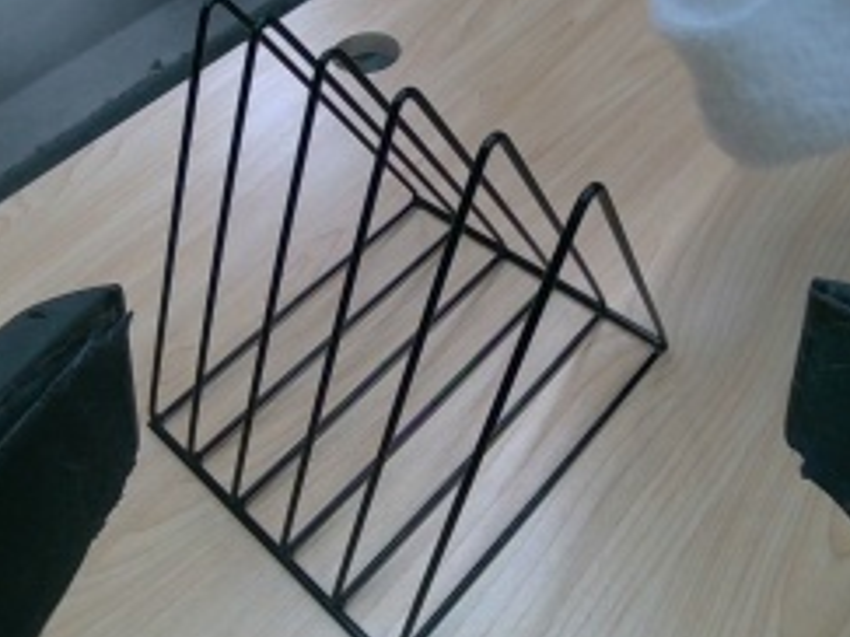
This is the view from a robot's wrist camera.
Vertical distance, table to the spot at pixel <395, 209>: 0.0cm
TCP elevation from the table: 21.9cm
